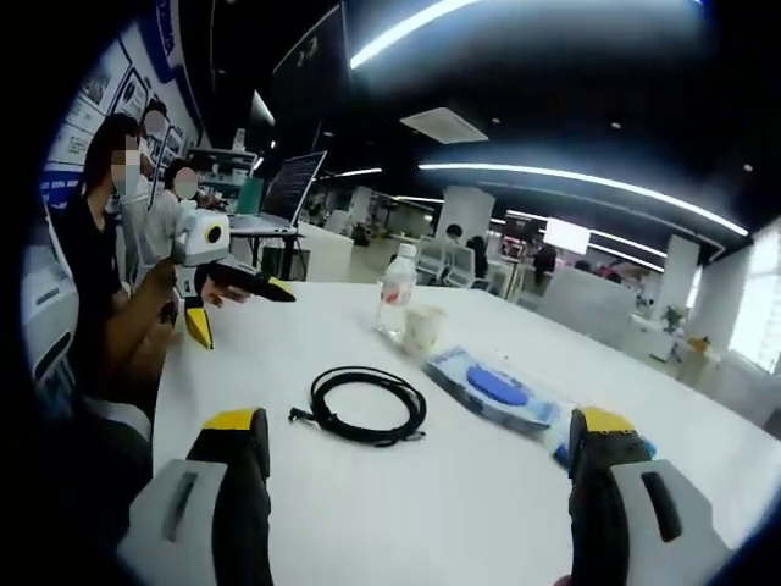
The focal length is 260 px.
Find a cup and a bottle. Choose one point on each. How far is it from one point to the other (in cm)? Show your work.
Cup: pixel (424, 318), depth ≈ 41.2 cm
Bottle: pixel (399, 277), depth ≈ 47.1 cm
Gap across the image ≈ 8.0 cm
Depth gap = 47.1 - 41.2 = 5.9 cm
Straight-line distance = √(gap across the image² + depth gap²) = √(8.0² + 5.9²) = 9.9 cm
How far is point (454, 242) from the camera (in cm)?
333.2
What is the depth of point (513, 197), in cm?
480.4
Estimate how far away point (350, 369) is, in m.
0.357
